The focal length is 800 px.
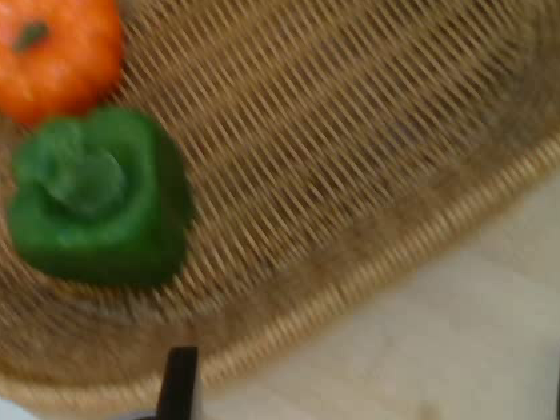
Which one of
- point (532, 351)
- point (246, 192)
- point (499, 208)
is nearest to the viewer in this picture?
point (499, 208)

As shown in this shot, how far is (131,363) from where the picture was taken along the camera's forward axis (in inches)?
14.09

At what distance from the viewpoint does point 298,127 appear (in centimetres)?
39.2

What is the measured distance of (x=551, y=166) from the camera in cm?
29.4

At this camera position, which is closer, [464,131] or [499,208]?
[499,208]

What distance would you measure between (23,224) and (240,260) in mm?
103

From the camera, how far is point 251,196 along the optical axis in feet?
1.271

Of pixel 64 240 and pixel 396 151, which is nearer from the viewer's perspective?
pixel 64 240

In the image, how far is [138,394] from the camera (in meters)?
0.300

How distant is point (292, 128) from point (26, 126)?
13.1cm

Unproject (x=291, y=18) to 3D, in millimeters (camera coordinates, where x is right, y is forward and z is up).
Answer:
(6, 413, 97)

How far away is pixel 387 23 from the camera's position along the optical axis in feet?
1.315

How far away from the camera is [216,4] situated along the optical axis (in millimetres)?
427

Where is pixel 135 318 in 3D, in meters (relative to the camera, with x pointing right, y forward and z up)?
(-0.069, 0.382, -0.052)

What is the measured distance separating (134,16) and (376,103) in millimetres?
143

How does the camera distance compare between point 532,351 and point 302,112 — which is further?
point 302,112

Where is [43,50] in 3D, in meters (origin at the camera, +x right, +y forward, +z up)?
(-0.111, 0.374, 0.075)

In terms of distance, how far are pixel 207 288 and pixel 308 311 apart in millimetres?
97

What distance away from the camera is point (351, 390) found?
35.9 centimetres

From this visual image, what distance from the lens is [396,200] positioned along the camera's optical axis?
371 mm

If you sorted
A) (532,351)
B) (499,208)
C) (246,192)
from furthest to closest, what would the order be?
1. (246,192)
2. (532,351)
3. (499,208)

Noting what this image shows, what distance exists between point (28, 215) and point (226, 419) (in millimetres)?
130

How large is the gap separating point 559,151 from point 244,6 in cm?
19.4
